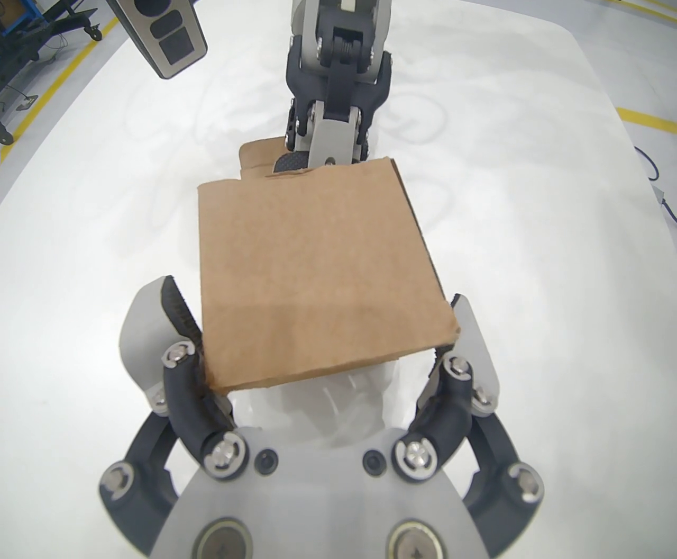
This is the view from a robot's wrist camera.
Prompt: What distance is point (x=80, y=426) from the camera at? Report lengths in centimeters. Digits only.
Response: 14.0

Prompt: In this image, is point (x=137, y=415) over 10 centimetres away from the camera?
Response: yes

Prompt: Who's closer to the camera, point (x=467, y=350) or point (x=277, y=407)?
Response: point (x=467, y=350)

Prompt: Which is closer: point (x=89, y=523), point (x=373, y=291)?
Response: point (x=373, y=291)

Prompt: For this image, is point (x=346, y=204) less than 16 centimetres away from the camera?
Response: yes

